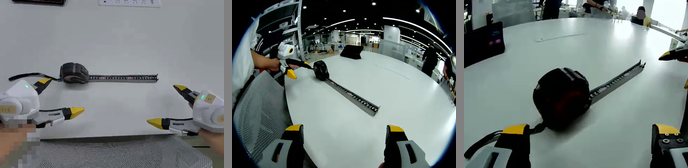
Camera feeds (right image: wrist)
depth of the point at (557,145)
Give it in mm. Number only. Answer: 162
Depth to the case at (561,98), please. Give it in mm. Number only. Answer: 137
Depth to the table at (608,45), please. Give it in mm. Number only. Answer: 500
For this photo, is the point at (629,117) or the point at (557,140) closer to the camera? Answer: point at (557,140)
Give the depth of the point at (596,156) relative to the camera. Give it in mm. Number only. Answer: 148
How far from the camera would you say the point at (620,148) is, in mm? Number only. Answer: 154
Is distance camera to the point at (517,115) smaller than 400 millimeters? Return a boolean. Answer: true
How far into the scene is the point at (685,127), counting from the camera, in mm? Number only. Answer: 155
